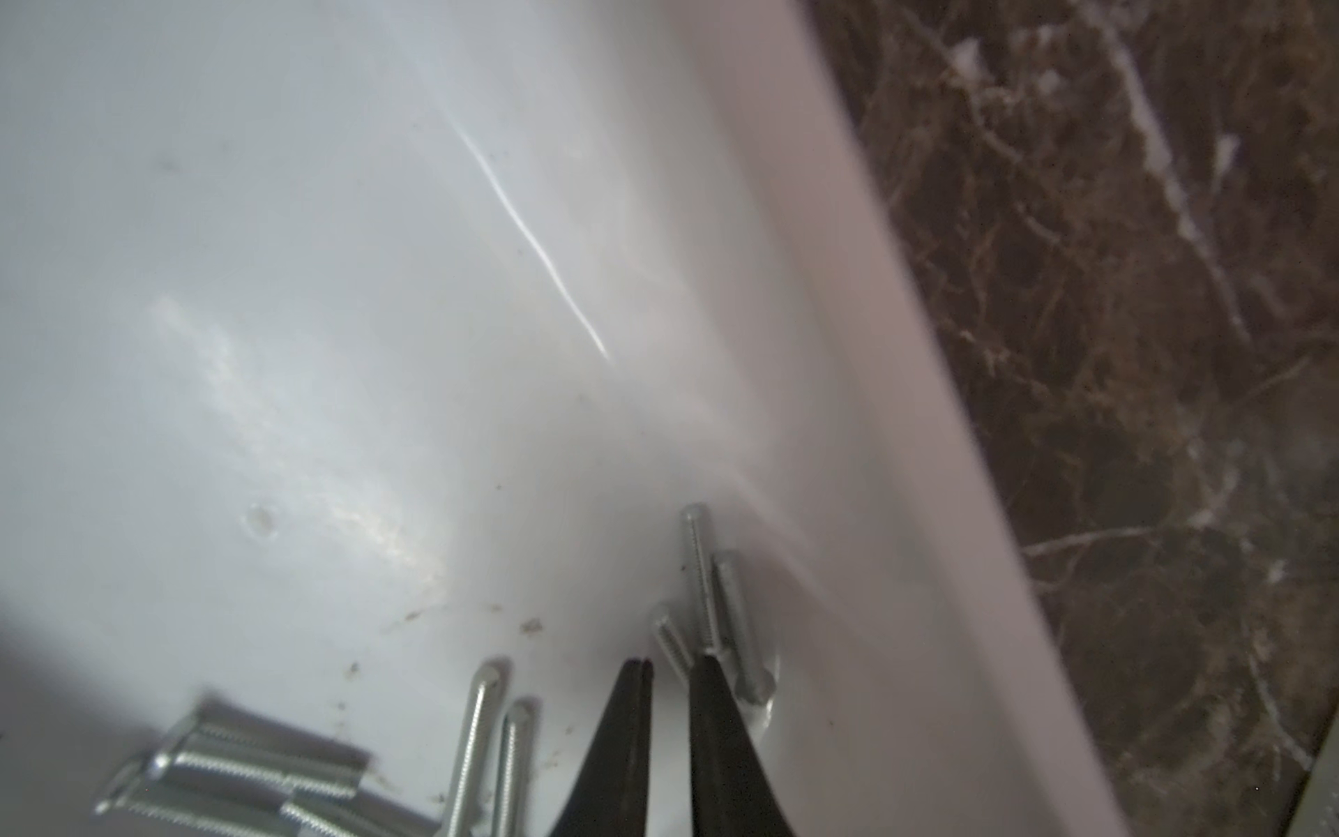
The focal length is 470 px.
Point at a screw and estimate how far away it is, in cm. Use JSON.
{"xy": [755, 684], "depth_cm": 10.7}
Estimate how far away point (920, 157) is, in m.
0.093
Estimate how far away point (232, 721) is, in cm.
8.9
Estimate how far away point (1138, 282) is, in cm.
11.0
